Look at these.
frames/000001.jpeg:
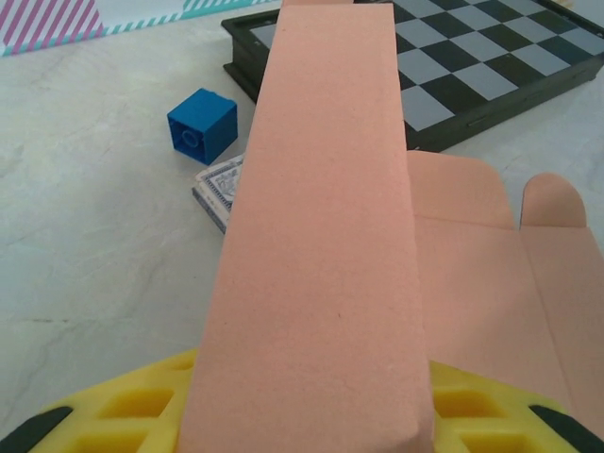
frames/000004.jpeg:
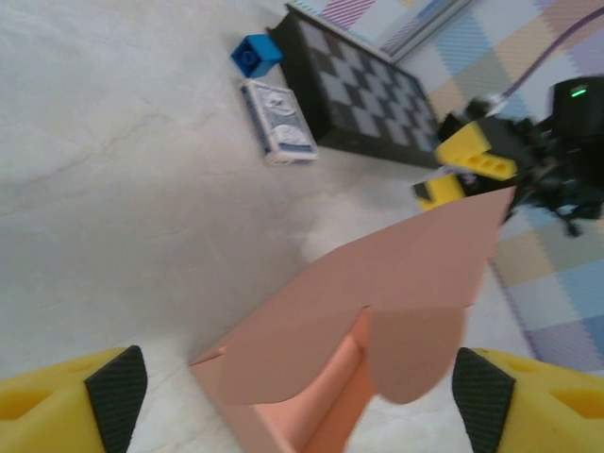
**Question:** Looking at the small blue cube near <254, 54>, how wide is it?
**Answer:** Close to 48 millimetres.

